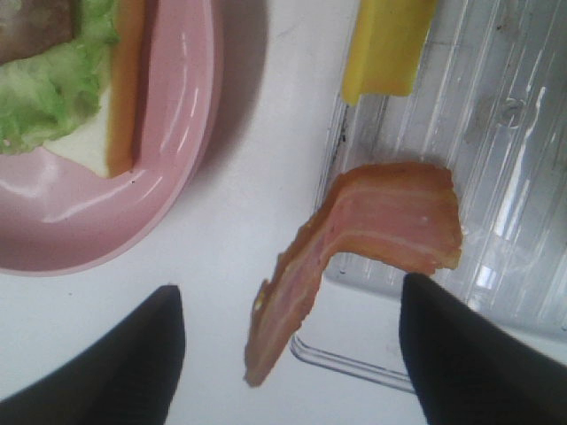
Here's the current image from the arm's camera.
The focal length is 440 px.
To find the bread slice at (99, 145) in a copy of this photo rotated 180 degrees, should you look on the left or right?
=> Right
If something struck the bread slice at (99, 145) on its left as seen in the photo, would the bread slice at (99, 145) move toward the middle or the edge of the frame?
=> The middle
